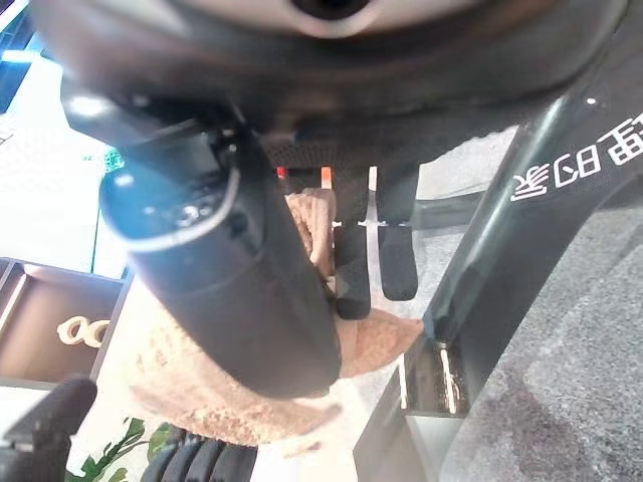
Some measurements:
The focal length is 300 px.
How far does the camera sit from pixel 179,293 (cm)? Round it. 6 cm.
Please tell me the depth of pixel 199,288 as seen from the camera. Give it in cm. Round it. 6 cm.
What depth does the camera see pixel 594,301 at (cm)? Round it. 45 cm.
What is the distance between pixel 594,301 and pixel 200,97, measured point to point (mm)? 591 mm.
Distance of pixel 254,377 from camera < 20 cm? Yes.
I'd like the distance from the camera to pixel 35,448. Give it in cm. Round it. 13 cm.
